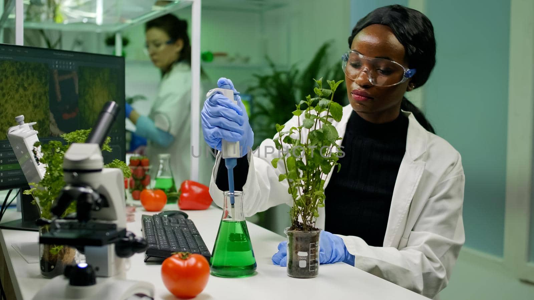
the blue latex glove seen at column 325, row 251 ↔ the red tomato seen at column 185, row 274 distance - 0.3 m
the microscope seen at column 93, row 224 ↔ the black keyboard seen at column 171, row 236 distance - 0.4 m
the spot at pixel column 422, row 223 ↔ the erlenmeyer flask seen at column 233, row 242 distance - 0.6 m
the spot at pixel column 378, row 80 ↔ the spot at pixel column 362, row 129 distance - 0.2 m
